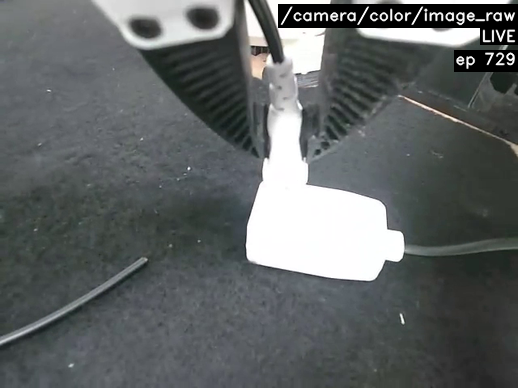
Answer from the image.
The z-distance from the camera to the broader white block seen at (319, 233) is 131 mm.
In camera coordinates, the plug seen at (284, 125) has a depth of 121 mm.
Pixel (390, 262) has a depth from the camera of 140 mm.
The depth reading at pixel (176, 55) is 84 mm.
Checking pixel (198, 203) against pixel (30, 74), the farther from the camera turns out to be pixel (30, 74).
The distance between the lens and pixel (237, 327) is 120 mm.
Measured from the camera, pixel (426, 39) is 77 mm away.
